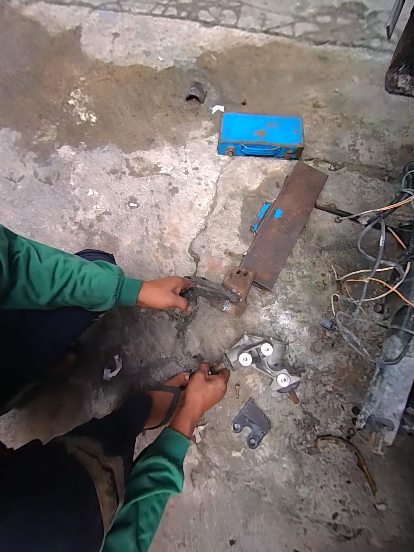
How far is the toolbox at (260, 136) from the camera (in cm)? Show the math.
Opposite edges: (219, 133), (303, 138)
True size ≈ 32.2 cm
Size in pixels = sqrt((303 - 219)^2 + (138 - 133)^2) = 84 px
Focal length ≈ 210 px
Depth = focal length * true size / size in pixels = 210 * 32.2 / 84 = 80.5 cm
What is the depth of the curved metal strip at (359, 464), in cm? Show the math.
Opposite edges: (316, 436), (377, 493)
True size ≈ 21.5 cm
Size in pixels = sqrt((377 - 316)^2 + (493 - 436)^2) = 83 px
Depth = focal length * true size / size in pixels = 210 * 21.5 / 83 = 54.4 cm
